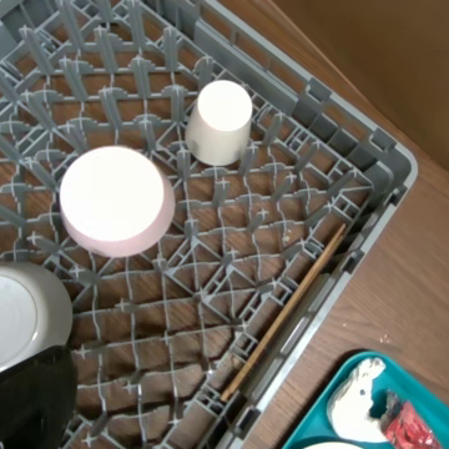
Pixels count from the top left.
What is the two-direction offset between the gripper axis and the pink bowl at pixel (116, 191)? left: 6.0 inches, down: 2.9 inches
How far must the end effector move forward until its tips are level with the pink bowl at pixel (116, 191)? about 12.0 inches
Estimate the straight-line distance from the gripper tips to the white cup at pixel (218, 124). about 14.0 inches
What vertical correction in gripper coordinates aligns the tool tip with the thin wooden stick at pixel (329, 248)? down: 7.0 inches
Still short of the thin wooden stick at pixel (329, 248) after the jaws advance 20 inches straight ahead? no
